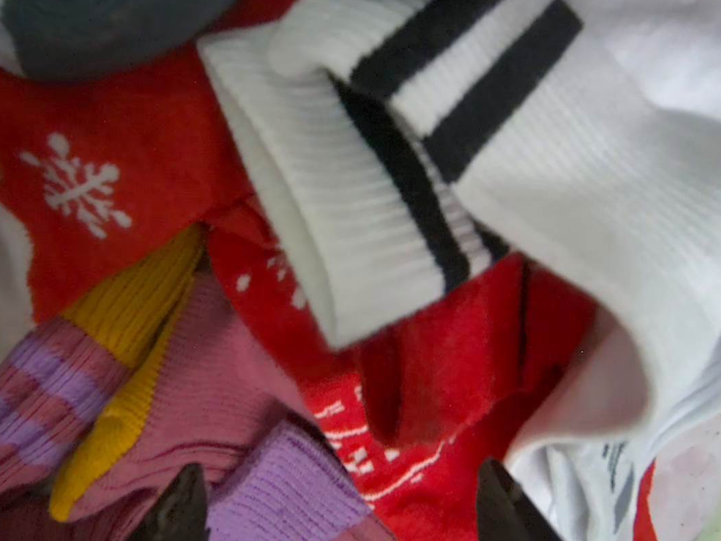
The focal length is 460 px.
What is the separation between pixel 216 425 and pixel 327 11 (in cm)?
11.3

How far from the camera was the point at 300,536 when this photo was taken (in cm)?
16.4

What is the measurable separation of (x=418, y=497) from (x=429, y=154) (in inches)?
4.42

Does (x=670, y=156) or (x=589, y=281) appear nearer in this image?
(x=589, y=281)

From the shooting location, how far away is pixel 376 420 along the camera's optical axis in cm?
10.1

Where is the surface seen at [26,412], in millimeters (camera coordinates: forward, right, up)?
(128, -93, -37)

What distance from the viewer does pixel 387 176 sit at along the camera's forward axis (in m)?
0.094

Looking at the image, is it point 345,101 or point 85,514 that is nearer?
point 345,101

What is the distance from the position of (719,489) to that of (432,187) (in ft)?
0.848

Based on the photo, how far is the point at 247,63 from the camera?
94 mm

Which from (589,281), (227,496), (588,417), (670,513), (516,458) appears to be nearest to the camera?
(589,281)

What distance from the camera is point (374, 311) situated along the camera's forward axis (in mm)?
84

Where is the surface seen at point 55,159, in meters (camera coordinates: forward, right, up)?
(0.097, -0.067, 0.023)

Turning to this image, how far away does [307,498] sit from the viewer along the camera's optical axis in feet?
0.517

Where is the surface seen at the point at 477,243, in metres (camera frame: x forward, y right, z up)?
(0.101, 0.025, 0.006)

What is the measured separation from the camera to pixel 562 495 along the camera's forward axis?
13.6 cm

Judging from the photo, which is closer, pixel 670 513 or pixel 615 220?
pixel 615 220

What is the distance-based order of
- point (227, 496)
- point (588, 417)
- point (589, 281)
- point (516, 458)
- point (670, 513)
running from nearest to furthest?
1. point (589, 281)
2. point (588, 417)
3. point (516, 458)
4. point (227, 496)
5. point (670, 513)

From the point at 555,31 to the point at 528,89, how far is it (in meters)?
0.023

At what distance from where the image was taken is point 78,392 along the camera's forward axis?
131 millimetres

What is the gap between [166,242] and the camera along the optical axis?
11.2 cm

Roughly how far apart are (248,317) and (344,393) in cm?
3.3

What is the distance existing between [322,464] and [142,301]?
0.239ft
